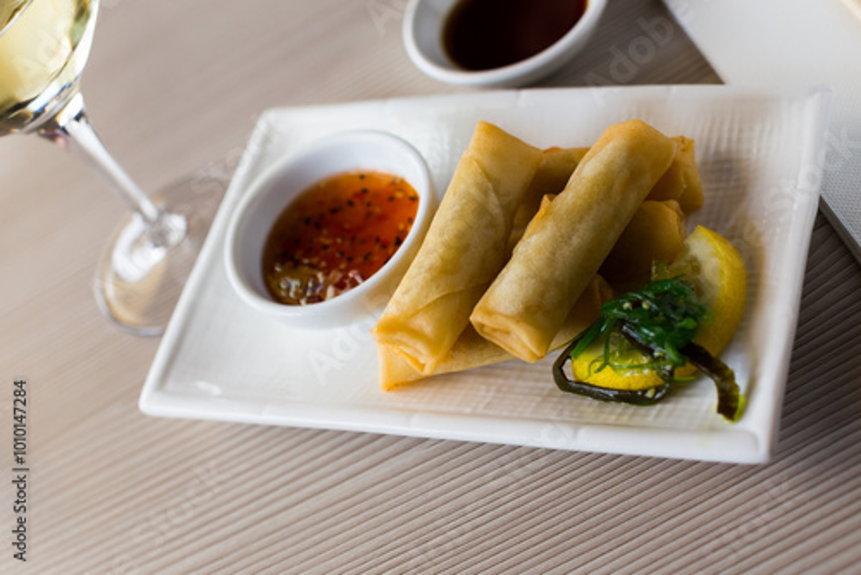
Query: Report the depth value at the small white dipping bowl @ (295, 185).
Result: Its depth is about 45.6 cm.
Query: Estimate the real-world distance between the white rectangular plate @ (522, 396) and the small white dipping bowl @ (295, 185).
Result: 14.1 cm
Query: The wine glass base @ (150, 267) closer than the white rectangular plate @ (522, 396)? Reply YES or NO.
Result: NO
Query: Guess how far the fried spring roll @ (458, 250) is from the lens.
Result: About 37.9 cm from the camera.
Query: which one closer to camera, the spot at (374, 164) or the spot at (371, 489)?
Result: The spot at (371, 489) is nearer the lens.
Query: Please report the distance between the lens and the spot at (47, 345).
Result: 49.2 cm, roughly.
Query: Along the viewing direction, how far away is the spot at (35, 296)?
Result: Its depth is about 51.7 cm.
